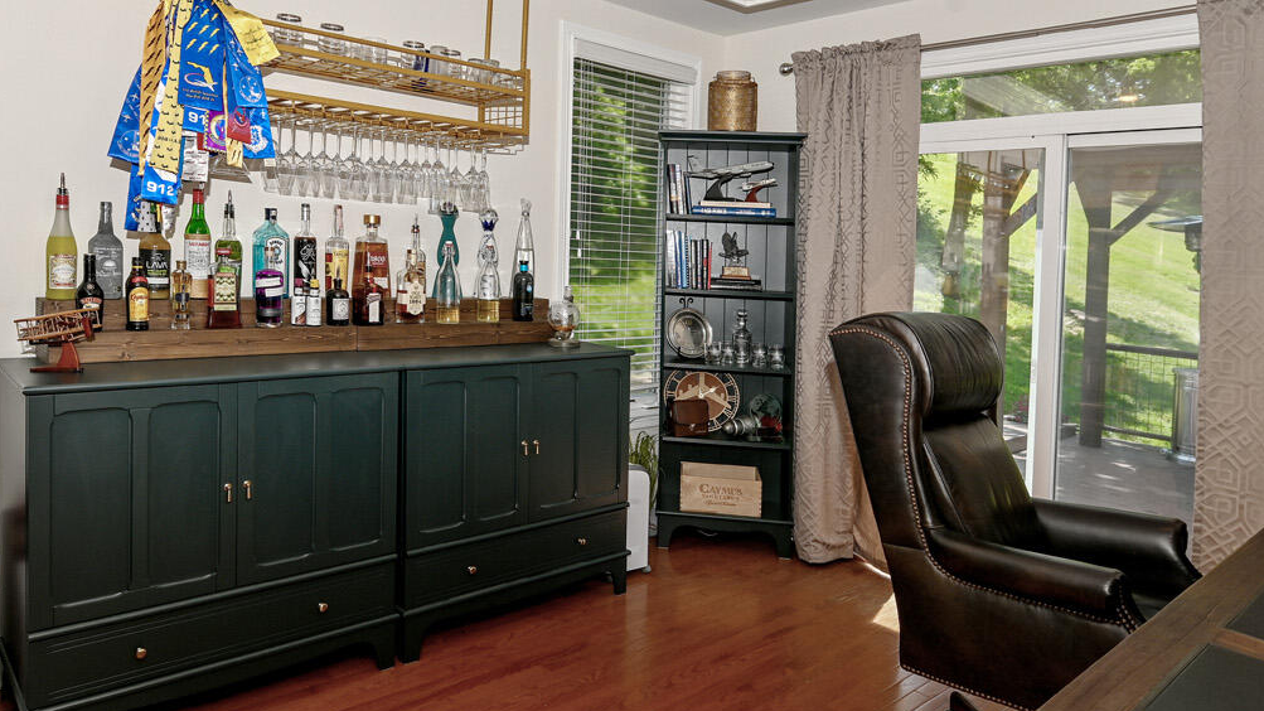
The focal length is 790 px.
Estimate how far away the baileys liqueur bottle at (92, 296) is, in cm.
219.2
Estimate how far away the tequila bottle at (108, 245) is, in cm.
221.8
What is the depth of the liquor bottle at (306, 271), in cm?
254.0
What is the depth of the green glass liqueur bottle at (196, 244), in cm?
244.0
